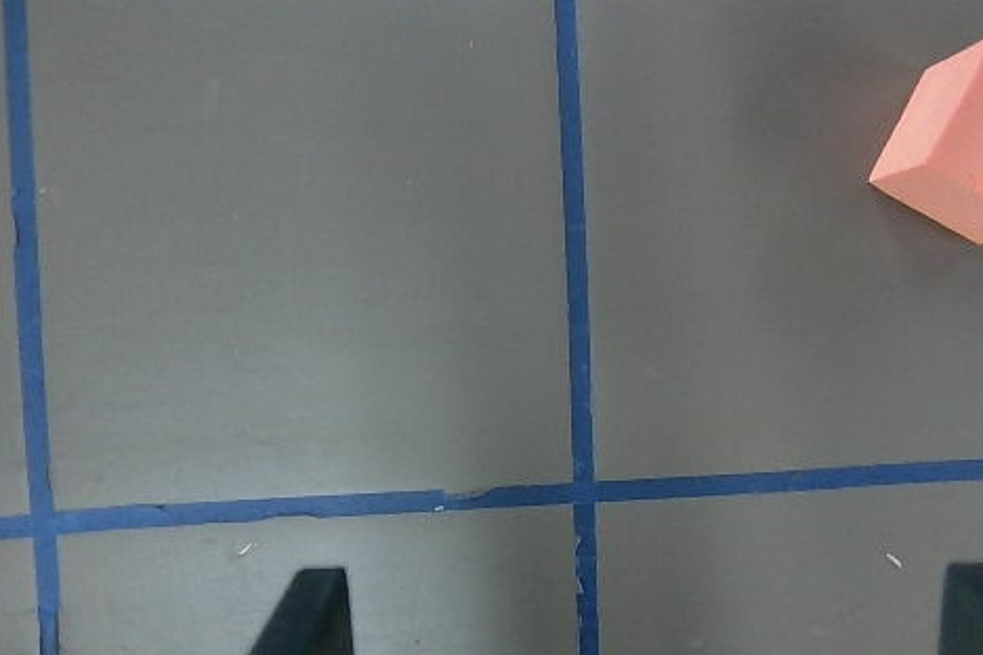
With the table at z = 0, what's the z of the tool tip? The drop is 11.5 inches.
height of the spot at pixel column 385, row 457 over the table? It's 0.0 inches up.
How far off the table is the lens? It's 17.6 inches up.
